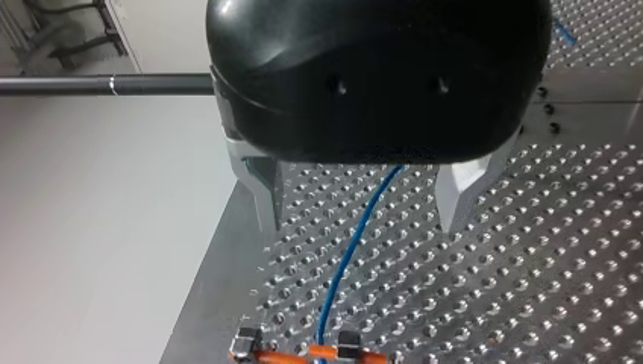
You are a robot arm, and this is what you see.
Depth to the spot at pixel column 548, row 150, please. Approximately 0.406 meters.
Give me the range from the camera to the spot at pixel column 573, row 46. Approximately 0.528 meters.
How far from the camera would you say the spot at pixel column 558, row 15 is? Approximately 0.585 meters.
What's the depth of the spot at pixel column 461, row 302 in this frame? Approximately 0.308 meters.
